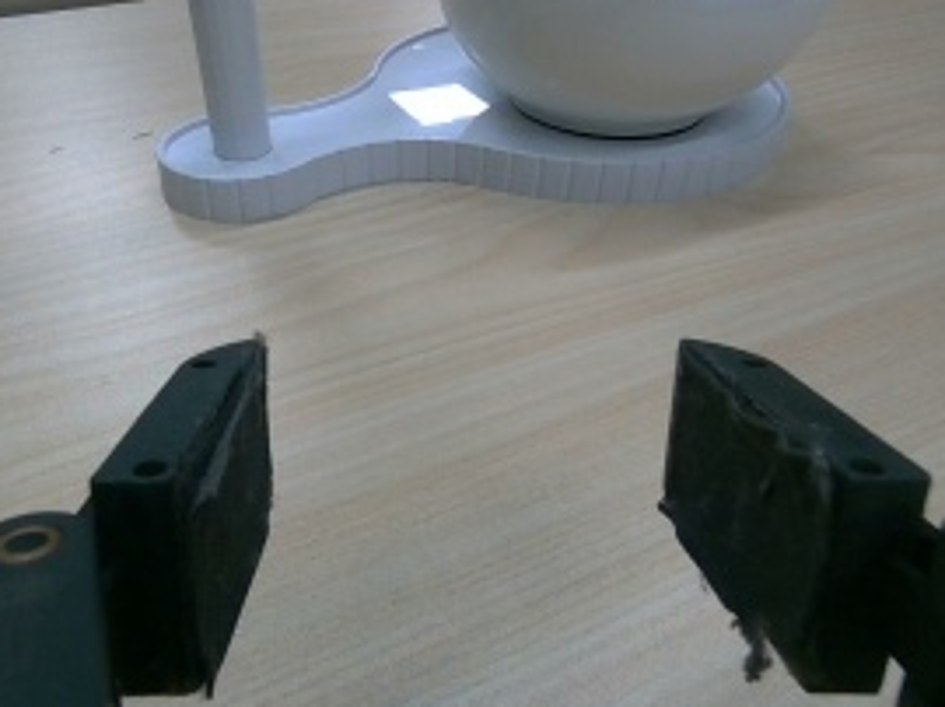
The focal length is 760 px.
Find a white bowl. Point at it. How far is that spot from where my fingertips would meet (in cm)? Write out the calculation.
Where the fingertips would meet: at (473, 390), depth ≈ 11.4 cm
White bowl: at (624, 19), depth ≈ 21.9 cm
Ahead = object depth - fingertip depth = 21.9 - 11.4 = 10.5 cm
Right of the fingertips ≈ 5.3 cm
Down from the fingertips ≈ -10.0 cm
Total distance = sqrt(ahead^2 + right^2 + down^2) = sqrt(10.5^2 + 5.3^2 + (-10.0)^2) = 15.4 cm
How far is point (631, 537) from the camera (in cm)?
15.1
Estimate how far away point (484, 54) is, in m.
0.26
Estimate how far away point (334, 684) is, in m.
0.13
